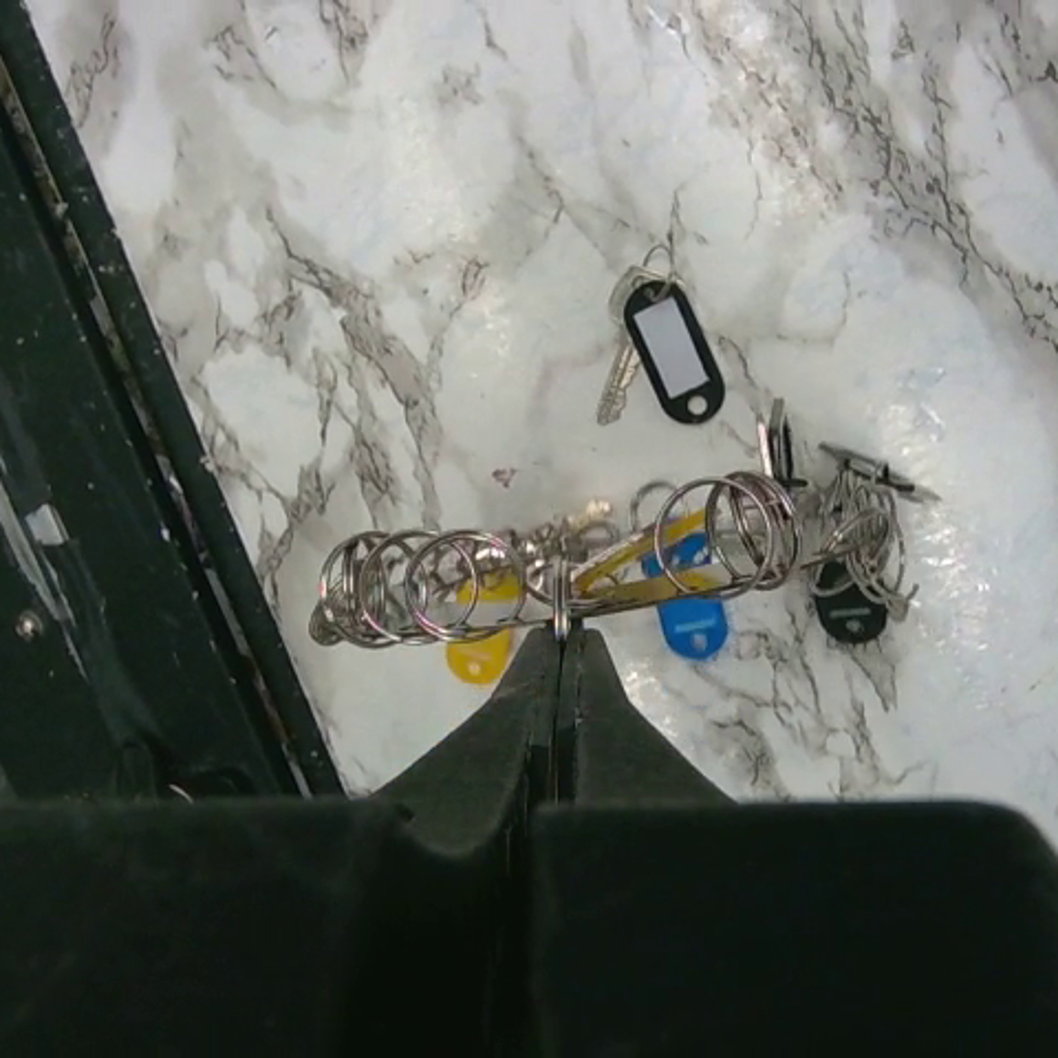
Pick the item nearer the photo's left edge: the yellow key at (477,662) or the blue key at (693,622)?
the yellow key
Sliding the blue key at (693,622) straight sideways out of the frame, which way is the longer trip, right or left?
left
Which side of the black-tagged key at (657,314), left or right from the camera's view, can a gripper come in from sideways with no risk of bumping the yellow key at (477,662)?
right
